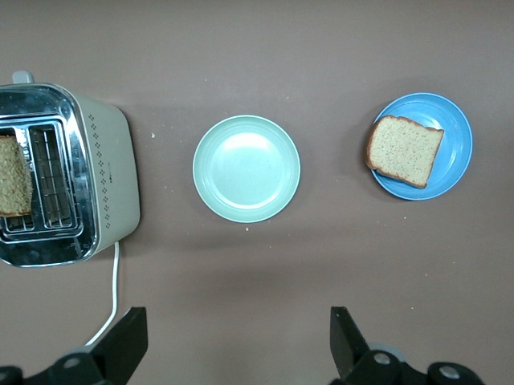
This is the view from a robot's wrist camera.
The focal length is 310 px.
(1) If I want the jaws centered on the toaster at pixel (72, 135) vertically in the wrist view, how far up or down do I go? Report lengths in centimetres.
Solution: up by 12.0cm
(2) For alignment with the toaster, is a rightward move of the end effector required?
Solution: no
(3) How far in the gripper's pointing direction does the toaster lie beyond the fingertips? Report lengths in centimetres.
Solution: 25.5cm
